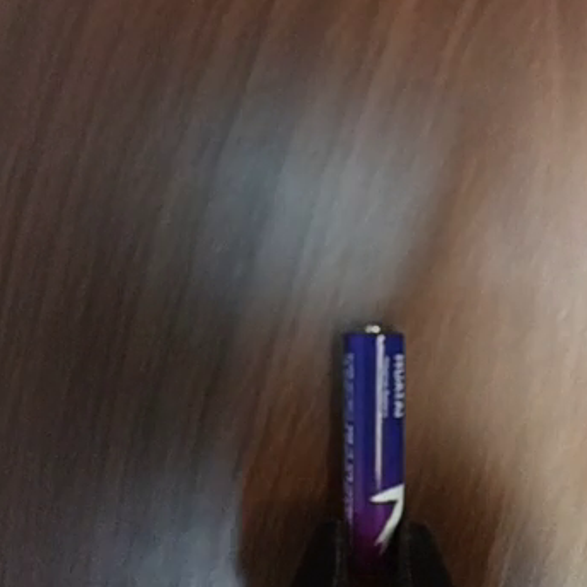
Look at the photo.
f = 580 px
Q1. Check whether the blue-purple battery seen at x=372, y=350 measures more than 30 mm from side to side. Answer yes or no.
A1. no

